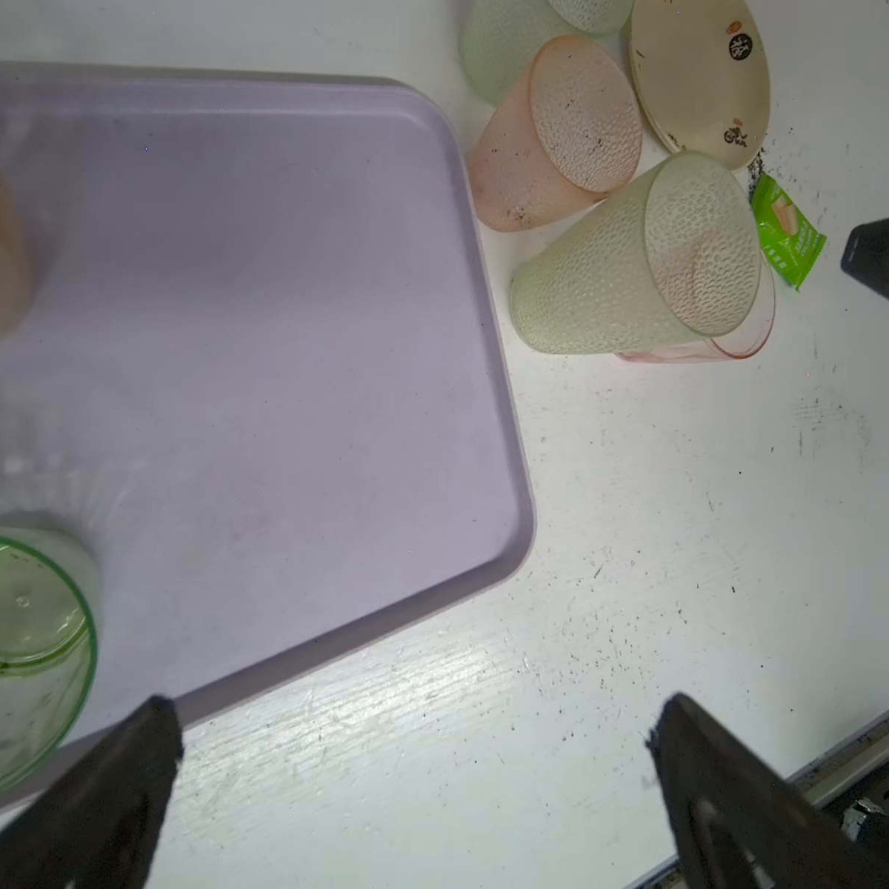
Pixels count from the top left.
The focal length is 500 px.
Prompt: Can you confirm the lilac tray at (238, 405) lies to the right of the end effector? Return a boolean.
Response: false

Prompt: Along the approach direction, how far must the gripper still advance to reach the lilac tray? Answer in centimeters.
Response: Estimated 16.6 cm.

